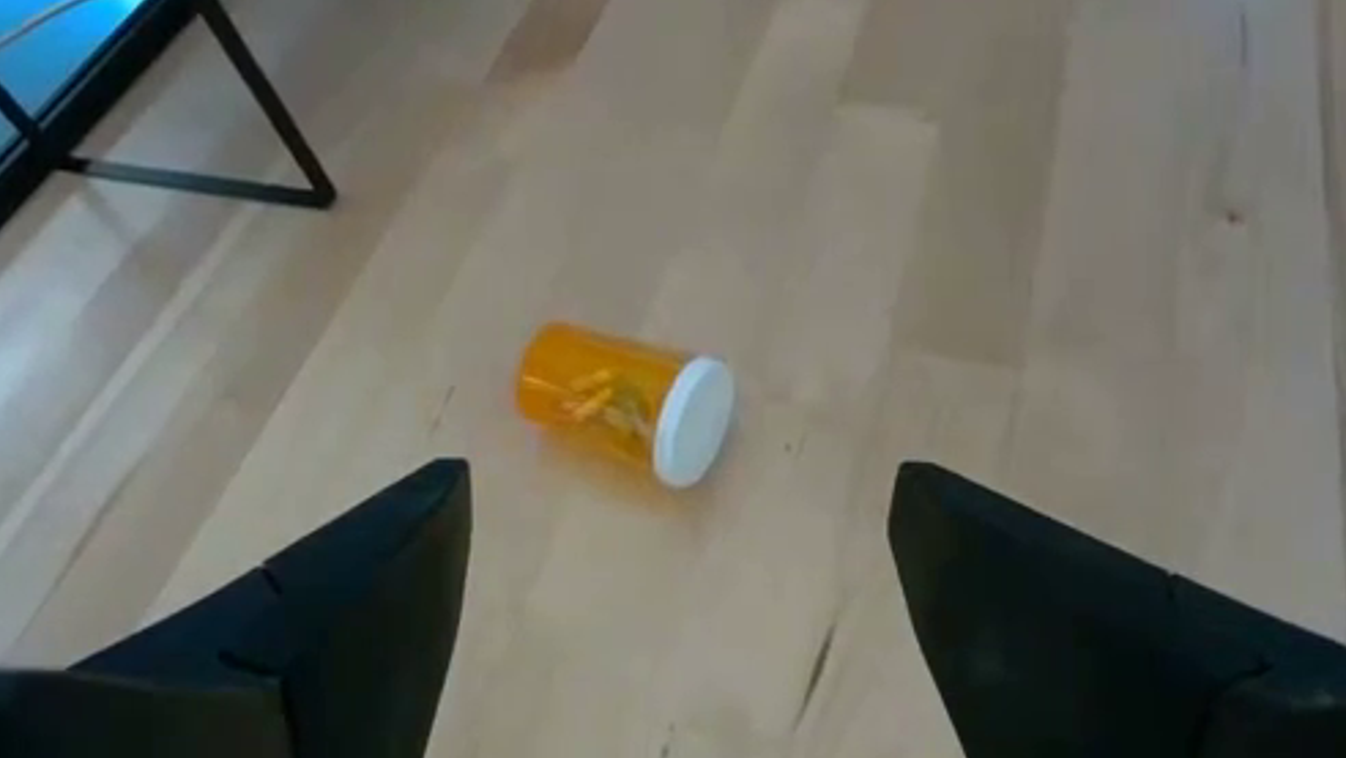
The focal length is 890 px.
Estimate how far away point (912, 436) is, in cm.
30.9
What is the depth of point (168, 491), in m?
0.36
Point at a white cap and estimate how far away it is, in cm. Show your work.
Location: (704, 392)
Edges: (667, 485), (717, 360)
Apparent size = sqrt((717 - 667)^2 + (485 - 360)^2) = 135 px
Physical size ≈ 4.5 cm
Distance = focal length * physical size / apparent size = 890 * 4.5 / 135 = 29.7 cm
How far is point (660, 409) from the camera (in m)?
0.29
